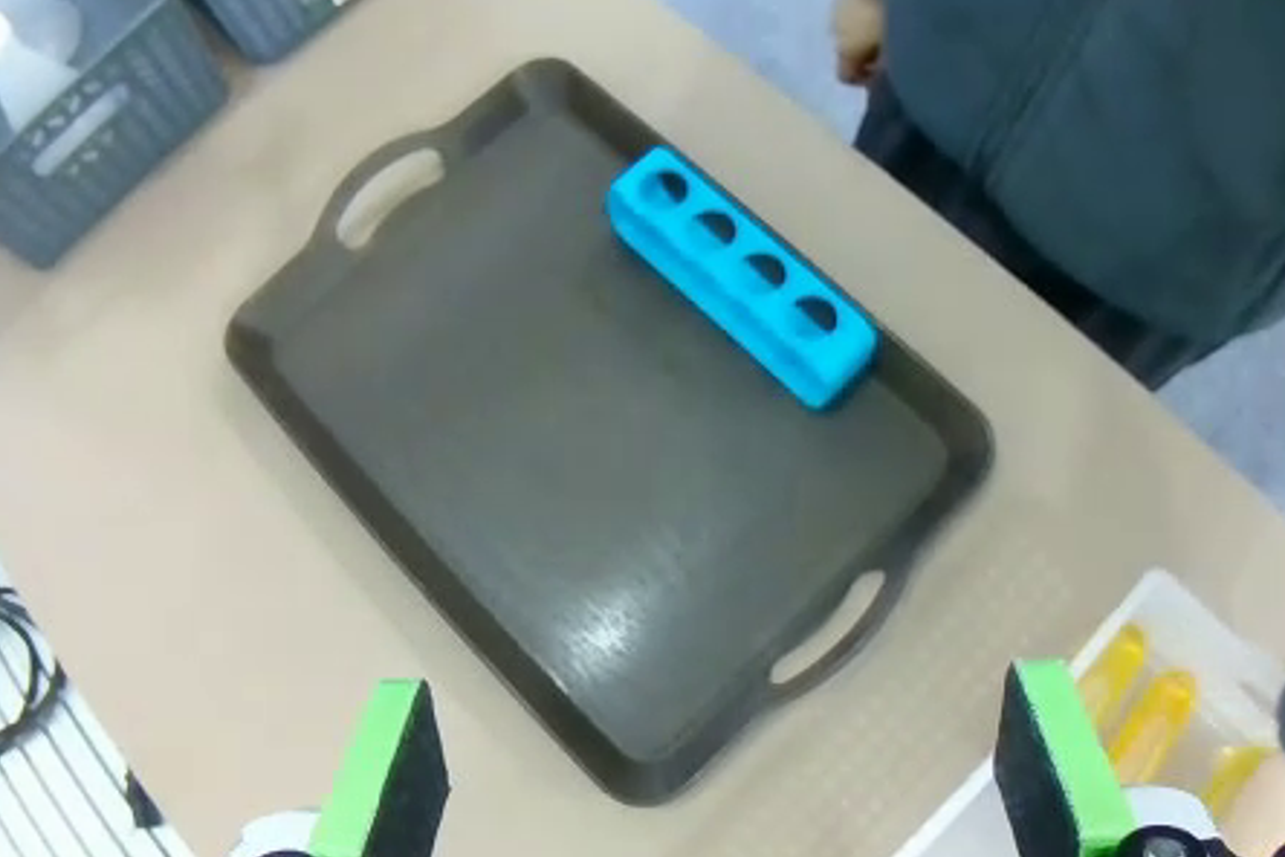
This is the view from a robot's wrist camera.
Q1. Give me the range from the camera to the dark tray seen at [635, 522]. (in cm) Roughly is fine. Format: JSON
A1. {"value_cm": 58}

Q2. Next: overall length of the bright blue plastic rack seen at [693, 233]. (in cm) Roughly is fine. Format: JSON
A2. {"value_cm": 17}

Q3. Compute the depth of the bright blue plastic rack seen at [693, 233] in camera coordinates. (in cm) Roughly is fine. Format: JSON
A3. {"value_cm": 59}

